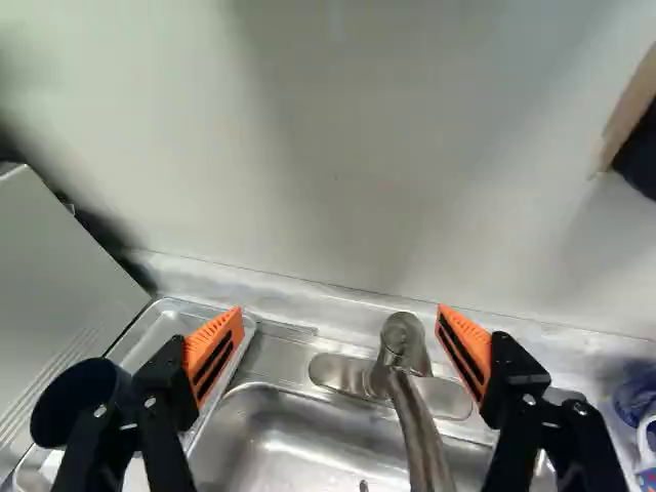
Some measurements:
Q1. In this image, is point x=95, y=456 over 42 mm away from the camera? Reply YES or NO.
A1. YES

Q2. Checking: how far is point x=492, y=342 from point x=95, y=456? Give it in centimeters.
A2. ~17 cm

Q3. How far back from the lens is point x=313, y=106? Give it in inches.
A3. 9 in.

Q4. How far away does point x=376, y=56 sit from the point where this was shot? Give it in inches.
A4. 8 in.

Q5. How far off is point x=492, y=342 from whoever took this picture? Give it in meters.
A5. Close to 0.12 m.

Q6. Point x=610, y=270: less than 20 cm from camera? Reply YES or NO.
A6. NO

